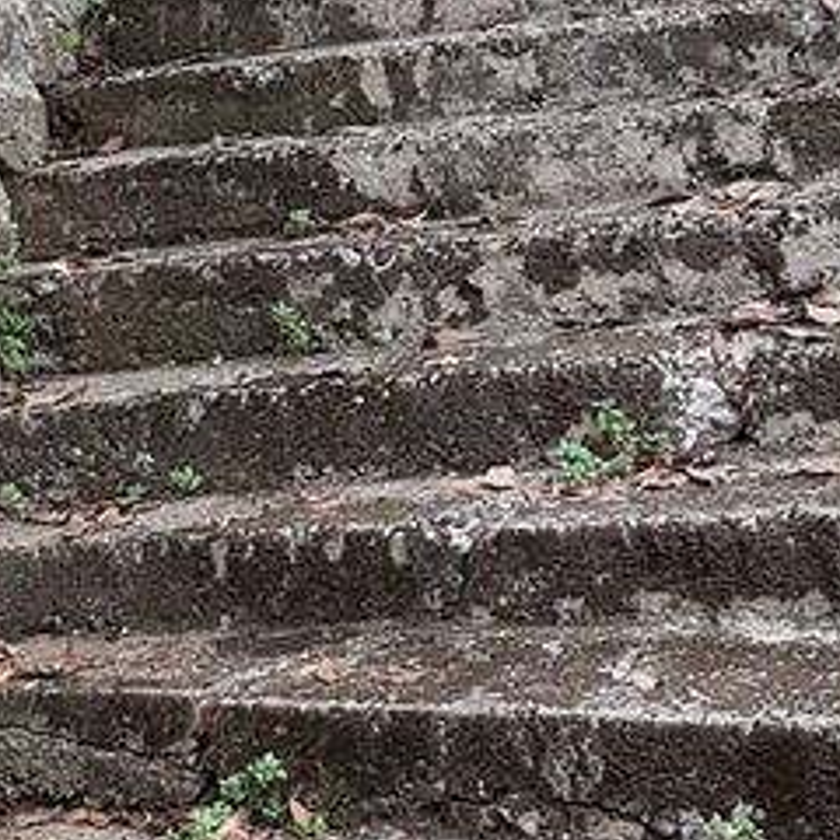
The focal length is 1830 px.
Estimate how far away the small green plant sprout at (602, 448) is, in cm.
285.5
